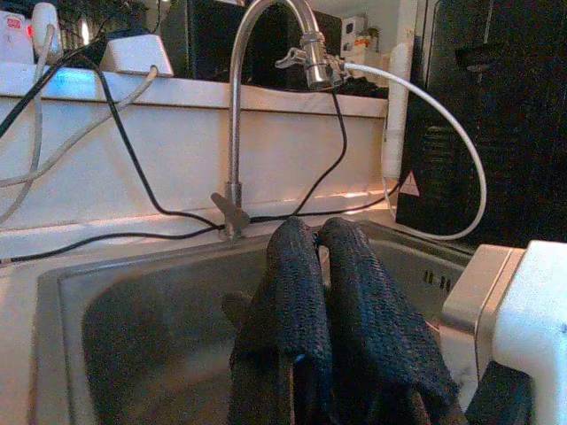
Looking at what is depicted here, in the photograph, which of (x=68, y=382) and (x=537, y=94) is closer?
(x=68, y=382)

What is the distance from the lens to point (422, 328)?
6.3cm

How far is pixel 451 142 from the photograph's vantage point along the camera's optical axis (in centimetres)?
57.3

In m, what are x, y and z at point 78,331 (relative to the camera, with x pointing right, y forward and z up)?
(-0.187, 0.317, -0.105)

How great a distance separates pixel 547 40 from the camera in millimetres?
454

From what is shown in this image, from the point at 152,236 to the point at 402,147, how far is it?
0.458 meters

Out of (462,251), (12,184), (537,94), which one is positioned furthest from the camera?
(462,251)

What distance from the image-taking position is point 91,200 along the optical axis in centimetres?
48.6

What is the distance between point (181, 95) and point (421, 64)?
0.398 m

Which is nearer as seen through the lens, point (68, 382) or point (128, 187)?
point (68, 382)

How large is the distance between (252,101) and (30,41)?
11.38 inches

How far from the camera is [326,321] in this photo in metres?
0.063

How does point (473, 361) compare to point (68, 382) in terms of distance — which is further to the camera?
point (68, 382)

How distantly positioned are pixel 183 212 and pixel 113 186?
10.1cm

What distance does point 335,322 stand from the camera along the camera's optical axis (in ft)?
0.216

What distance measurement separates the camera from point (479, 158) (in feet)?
1.766

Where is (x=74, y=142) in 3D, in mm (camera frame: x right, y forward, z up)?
(-252, 419, 85)

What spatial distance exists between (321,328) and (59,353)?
307mm

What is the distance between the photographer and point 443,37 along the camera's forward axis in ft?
1.836

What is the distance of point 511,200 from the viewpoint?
515 millimetres

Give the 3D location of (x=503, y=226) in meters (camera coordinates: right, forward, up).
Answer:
(0.319, 0.527, -0.018)

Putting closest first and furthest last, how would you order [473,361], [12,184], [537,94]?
1. [473,361]
2. [12,184]
3. [537,94]
